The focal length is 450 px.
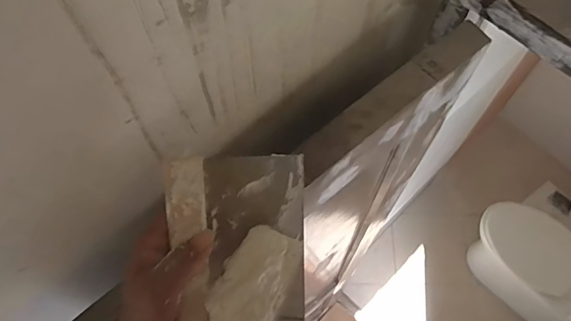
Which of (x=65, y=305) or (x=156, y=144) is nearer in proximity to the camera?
(x=156, y=144)

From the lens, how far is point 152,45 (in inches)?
13.28

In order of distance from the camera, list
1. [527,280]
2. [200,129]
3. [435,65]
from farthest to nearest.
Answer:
[527,280], [435,65], [200,129]

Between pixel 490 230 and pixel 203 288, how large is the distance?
2.52m

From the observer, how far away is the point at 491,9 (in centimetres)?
58.0

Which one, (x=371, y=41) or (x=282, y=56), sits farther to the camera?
(x=371, y=41)

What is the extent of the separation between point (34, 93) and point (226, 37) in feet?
0.53

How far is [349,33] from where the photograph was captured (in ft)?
1.87

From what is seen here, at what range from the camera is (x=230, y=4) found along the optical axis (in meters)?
0.37

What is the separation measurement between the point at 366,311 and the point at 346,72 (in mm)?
2305

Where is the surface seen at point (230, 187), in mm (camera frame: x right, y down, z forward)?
(-46, 24, 385)

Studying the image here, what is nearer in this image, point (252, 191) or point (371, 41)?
point (252, 191)

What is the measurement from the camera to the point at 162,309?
1.174 ft

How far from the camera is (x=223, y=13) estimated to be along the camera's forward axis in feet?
1.22

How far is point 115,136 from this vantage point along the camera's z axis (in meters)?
0.37

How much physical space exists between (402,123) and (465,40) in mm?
135

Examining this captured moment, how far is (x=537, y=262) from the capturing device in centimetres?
241.3

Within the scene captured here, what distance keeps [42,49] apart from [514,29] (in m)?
0.53

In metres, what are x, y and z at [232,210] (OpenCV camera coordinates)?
(-0.045, 0.044, 0.388)

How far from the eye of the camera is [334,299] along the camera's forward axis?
2693 millimetres

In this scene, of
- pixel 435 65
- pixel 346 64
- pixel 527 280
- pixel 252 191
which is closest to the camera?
pixel 252 191

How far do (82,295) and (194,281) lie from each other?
7.99 inches

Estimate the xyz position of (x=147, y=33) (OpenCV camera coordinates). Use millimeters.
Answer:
(-95, -87, 328)
